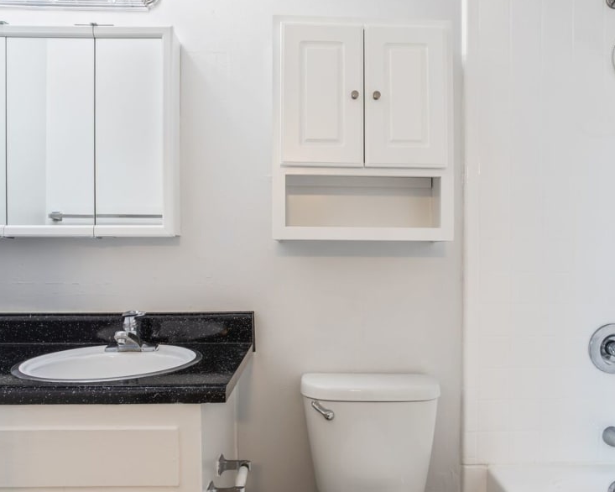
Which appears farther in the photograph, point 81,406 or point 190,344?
point 190,344

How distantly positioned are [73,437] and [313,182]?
0.98 m

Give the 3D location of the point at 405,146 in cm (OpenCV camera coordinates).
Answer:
(30, -30, 142)

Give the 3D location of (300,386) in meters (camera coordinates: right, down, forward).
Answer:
(-0.02, 0.46, 1.56)

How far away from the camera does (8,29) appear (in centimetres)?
151

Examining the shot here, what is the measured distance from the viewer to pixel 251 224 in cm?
162

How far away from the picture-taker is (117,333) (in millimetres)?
1468

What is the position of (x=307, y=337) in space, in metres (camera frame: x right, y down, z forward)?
(0.00, 0.31, 1.62)

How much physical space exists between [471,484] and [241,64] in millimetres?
1609

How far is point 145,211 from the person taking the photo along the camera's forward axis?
1531 mm

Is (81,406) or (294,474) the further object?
(294,474)

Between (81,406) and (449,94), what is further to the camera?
(449,94)

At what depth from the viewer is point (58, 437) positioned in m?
1.10

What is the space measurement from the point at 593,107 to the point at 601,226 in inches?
15.9

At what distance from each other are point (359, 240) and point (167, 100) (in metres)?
0.75

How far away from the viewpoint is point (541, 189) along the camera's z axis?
157cm

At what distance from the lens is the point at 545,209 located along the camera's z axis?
157 cm

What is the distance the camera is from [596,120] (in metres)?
1.57

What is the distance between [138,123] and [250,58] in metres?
0.43

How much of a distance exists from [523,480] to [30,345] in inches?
64.2

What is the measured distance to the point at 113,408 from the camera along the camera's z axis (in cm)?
110
